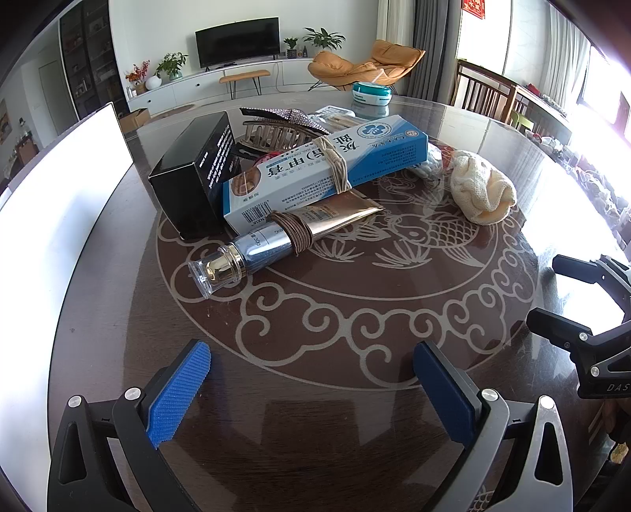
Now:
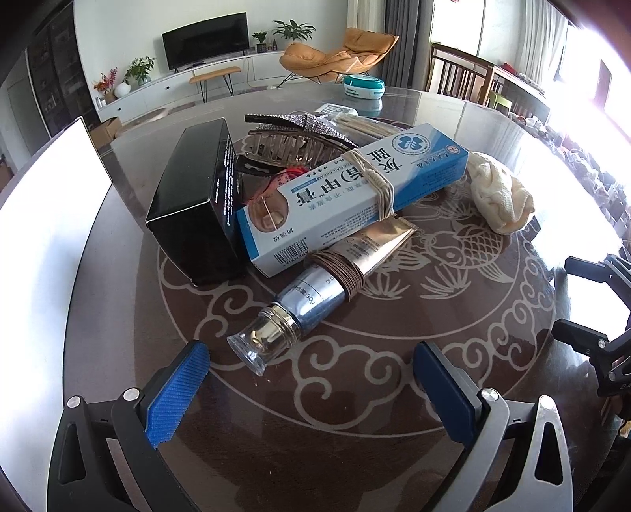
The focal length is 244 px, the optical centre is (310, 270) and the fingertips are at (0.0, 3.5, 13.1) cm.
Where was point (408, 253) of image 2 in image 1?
[369, 228]
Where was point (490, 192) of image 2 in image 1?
[462, 179]
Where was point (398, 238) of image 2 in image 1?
[359, 212]
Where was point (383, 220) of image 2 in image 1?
[342, 194]
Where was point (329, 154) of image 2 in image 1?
[306, 142]
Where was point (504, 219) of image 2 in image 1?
[478, 207]
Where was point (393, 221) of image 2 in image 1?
[361, 200]
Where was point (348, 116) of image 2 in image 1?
[342, 116]
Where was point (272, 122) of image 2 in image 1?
[262, 115]
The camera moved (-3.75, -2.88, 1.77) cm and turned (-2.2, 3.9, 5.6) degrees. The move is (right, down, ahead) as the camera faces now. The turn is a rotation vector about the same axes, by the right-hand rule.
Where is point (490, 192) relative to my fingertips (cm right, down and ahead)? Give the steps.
In image 1: (462, 179)
Lens distortion: too large to triangulate
Depth ≈ 14.5 cm
Right of the camera ≈ 14.2 cm
Down from the camera ≈ -6.2 cm
Offset = (right, down, depth) − fingertips = (14.2, -6.2, 14.5) − (0.0, 3.5, 13.1) = (14.2, -9.7, 1.4) cm
Is that point where the fingertips would close? no
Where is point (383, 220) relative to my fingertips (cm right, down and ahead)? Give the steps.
In image 1: (342, 194)
Lens distortion: small
Corrected for the turn = (342, 194) rotated by (2.2, -3.9, -5.6) degrees = (317, 182)
Shift in x = 317 − 383 = -66 px
Pixels from centre = 317 − 310 = 7 px
Depth = (focal length × move right − pixels from centre × move ahead) / shift = (244 × (-3.75) − 7 × 1.77) / (-66) = (-915 − 12.39) / (-66) = -927.39 / (-66) = 14.1 cm
Right of the camera ≈ 4.4 cm
Down from the camera ≈ -3.0 cm
Offset = (right, down, depth) − fingertips = (4.4, -3.0, 14.1) − (0.0, 3.5, 13.1) = (4.4, -6.5, 1.0) cm
Is that point where the fingertips would close? no
